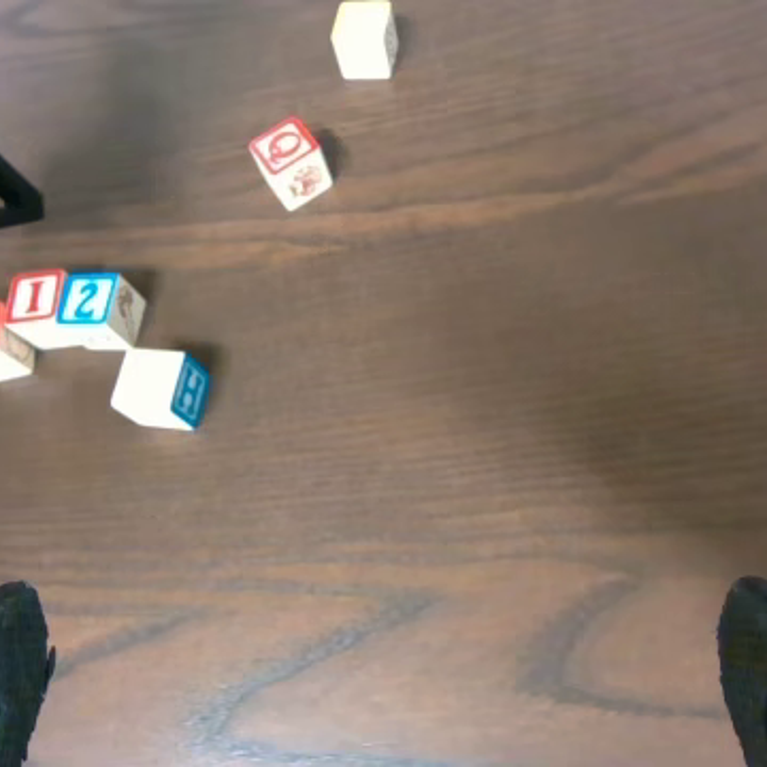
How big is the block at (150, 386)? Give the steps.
Real size ≈ 4.1 cm
Edge pixels: (118, 381), (207, 396)
Apparent size = sqrt((207 - 118)^2 + (396 - 381)^2) = 90 px
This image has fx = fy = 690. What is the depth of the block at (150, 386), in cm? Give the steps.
Distance from the camera = focal length * real size / apparent size = 690 * 4.1 / 90 = 31.4 cm
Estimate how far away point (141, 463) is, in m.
0.340
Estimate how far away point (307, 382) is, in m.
0.339
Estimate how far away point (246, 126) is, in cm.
41.2
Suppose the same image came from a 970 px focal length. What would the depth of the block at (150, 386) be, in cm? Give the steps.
Distance from the camera = focal length * real size / apparent size = 970 * 4.1 / 90 = 44.2 cm
